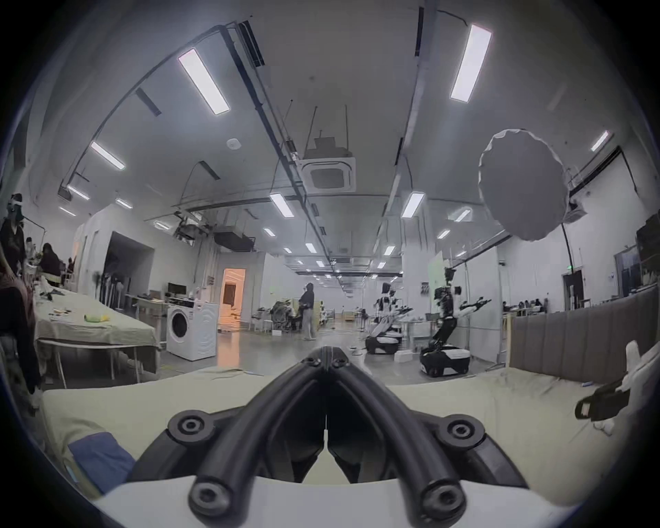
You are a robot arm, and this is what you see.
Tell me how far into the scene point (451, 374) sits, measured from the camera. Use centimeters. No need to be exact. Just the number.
204
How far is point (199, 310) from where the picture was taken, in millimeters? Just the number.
2281
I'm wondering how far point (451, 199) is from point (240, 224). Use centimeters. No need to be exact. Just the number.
878
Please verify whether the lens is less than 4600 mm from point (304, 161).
Yes
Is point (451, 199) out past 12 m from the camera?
No
